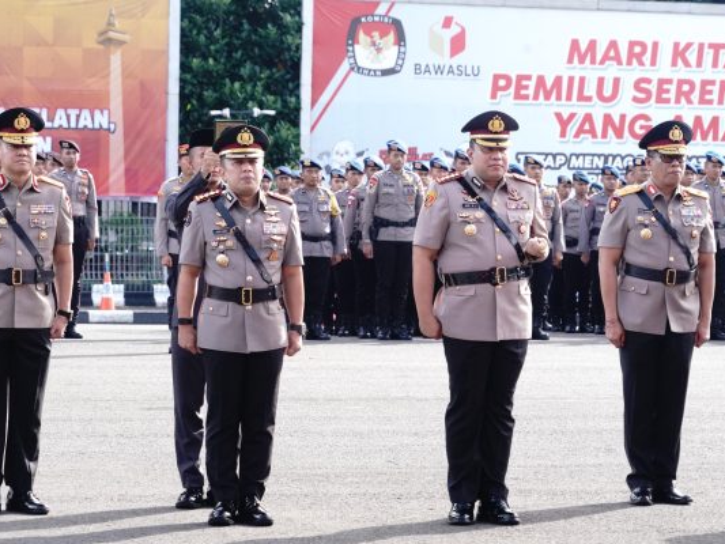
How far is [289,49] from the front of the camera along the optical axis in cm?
2963

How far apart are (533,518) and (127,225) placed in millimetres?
17822

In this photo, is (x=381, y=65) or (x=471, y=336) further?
(x=381, y=65)

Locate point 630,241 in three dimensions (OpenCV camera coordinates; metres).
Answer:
(1.44, -0.16, 9.14)

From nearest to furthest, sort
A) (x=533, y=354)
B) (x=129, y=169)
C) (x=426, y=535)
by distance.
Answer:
(x=426, y=535) < (x=533, y=354) < (x=129, y=169)

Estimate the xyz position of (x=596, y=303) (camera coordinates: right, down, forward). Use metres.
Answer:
(2.92, 0.40, 21.30)

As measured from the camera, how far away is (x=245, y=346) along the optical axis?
8191mm

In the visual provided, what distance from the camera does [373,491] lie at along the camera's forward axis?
9.11 meters

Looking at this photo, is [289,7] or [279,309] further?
[289,7]

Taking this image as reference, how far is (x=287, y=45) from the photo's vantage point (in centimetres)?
2955

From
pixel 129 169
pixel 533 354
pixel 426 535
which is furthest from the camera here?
pixel 129 169

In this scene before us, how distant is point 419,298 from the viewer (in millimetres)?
8424

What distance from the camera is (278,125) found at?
2858 cm

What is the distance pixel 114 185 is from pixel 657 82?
10.2 metres

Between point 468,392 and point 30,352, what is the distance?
220cm

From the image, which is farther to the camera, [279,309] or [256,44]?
[256,44]

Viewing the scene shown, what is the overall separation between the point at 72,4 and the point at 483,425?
62.4ft

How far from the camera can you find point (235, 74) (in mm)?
29702

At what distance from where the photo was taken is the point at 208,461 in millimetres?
8288

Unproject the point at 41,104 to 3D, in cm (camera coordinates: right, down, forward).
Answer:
(-497, -260, 2618)

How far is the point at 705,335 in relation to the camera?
363 inches

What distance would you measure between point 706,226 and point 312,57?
19.4 m

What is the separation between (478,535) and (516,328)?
1.06 m
